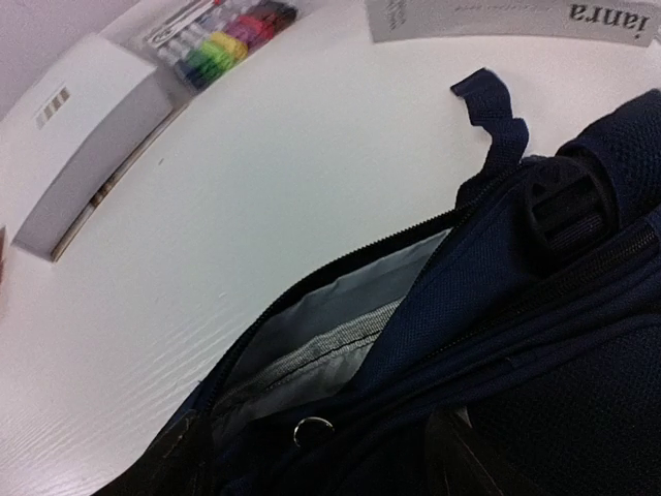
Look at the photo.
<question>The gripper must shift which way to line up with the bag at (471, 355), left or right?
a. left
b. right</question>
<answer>b.</answer>
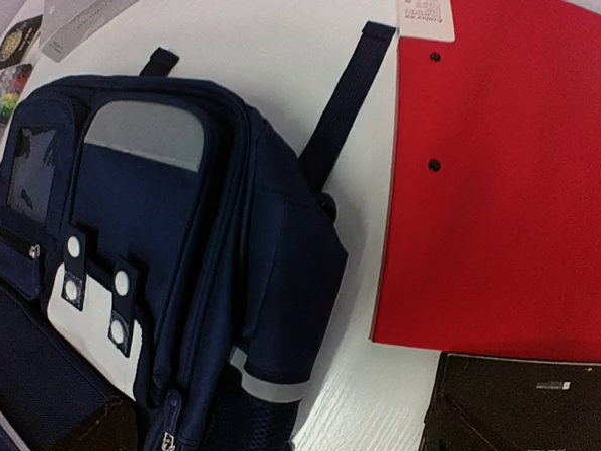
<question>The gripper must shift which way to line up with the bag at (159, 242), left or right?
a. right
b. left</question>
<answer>b.</answer>
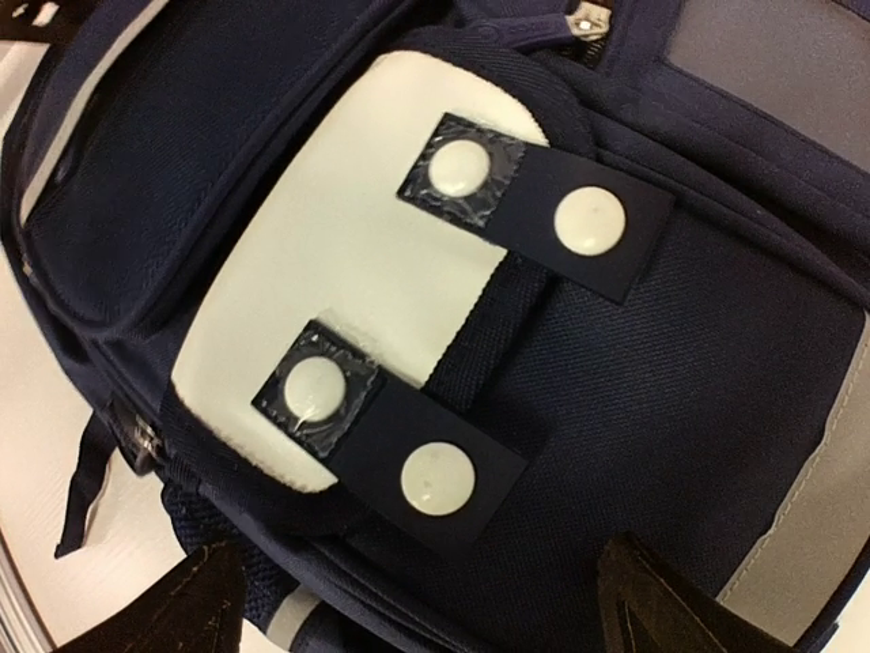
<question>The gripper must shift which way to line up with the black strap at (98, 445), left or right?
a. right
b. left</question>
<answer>b.</answer>
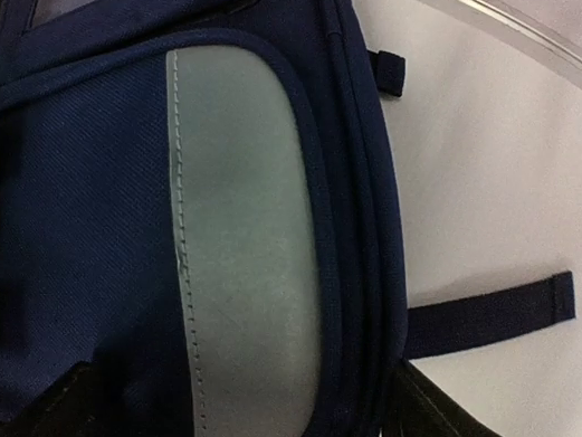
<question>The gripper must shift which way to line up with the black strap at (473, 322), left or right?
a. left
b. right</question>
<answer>b.</answer>
